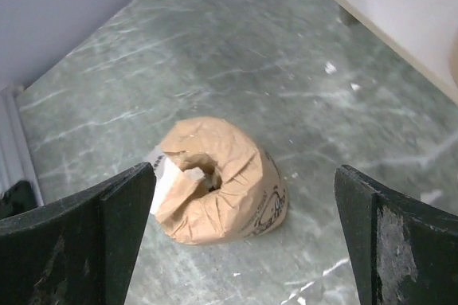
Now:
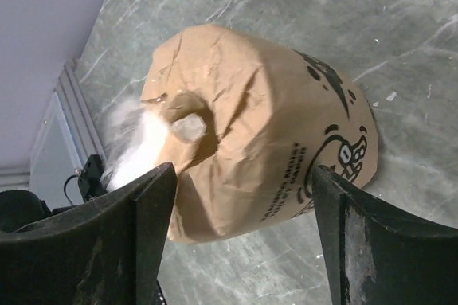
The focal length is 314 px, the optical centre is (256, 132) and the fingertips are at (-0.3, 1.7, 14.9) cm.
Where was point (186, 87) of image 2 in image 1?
[204, 151]
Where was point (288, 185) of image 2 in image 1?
[257, 214]
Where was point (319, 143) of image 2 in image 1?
[270, 194]
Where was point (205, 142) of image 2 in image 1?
[201, 184]
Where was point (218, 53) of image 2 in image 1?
[232, 139]
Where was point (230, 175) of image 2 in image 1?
[237, 203]
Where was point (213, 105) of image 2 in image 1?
[224, 165]
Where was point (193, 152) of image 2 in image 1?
[194, 189]
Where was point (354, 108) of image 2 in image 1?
[281, 178]
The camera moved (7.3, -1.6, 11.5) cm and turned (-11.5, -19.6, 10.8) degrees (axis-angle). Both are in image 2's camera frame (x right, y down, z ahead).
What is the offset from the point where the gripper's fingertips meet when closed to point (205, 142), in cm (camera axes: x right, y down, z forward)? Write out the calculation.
Match in image 1: (201, 184)
Lens distortion: small
Without the rotation = (201, 184) rotated by (11.5, 19.6, -10.8) degrees = (314, 119)
Disparity in x = 314 - 205 = 109 px
Pixels from centre = 314 - 256 = 58 px
Depth = (focal length * move right - pixels from centre * move ahead) / disparity = (314 * 7.3 - 58 * 11.5) / 109 = (2292.2 - 667) / 109 = 1625.2 / 109 = 14.9 cm
Right of the camera = (x - centre x) * depth / focal length = (205 - 256) * 14.9 / 314 = -2.4 cm
Down from the camera = (y - centre y) * depth / focal length = (142 - 132) * 14.9 / 314 = 0.5 cm
Offset = (right, down, depth) - fingertips = (-2.4, 0.5, 14.9) - (-0.3, 1.7, 14.9) = (-2.1, -1.2, 0.0) cm
Is that point where the fingertips would close? maybe
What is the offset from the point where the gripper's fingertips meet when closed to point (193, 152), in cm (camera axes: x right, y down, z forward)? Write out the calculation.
Match in image 1: (194, 189)
Lens distortion: small
Without the rotation = (194, 189) rotated by (11.5, 19.6, -10.8) degrees = (308, 125)
Disparity in x = 308 - 193 = 115 px
Pixels from centre = 308 - 256 = 52 px
Depth = (focal length * move right - pixels from centre * move ahead) / disparity = (314 * 7.3 - 52 * 11.5) / 115 = (2292.2 - 598) / 115 = 1694.2 / 115 = 14.7 cm
Right of the camera = (x - centre x) * depth / focal length = (193 - 256) * 14.7 / 314 = -2.9 cm
Down from the camera = (y - centre y) * depth / focal length = (152 - 132) * 14.7 / 314 = 0.9 cm
Offset = (right, down, depth) - fingertips = (-2.9, 0.9, 14.7) - (-0.3, 1.7, 14.9) = (-2.6, -0.8, -0.2) cm
Is that point where the fingertips would close? maybe
